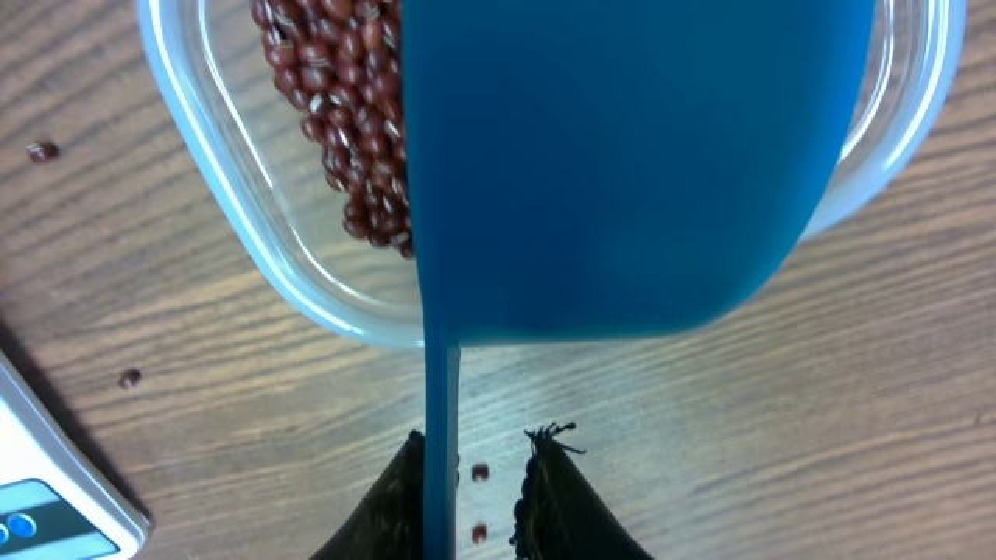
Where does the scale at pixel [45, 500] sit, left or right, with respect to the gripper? left
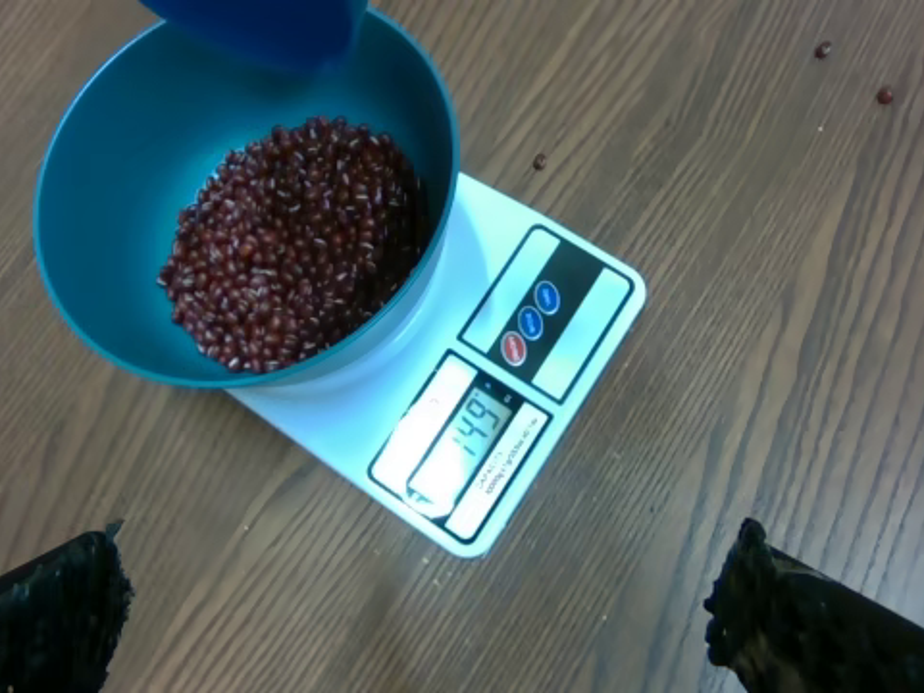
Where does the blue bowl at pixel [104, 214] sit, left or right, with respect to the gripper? left
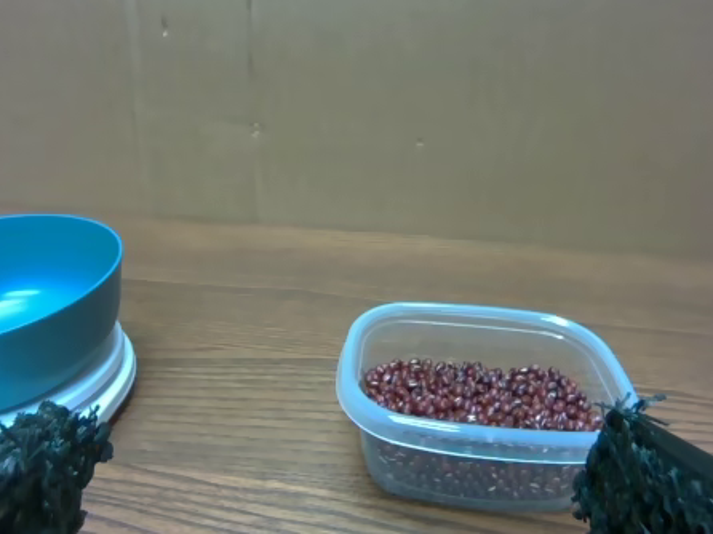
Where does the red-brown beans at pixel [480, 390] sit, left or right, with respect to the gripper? right
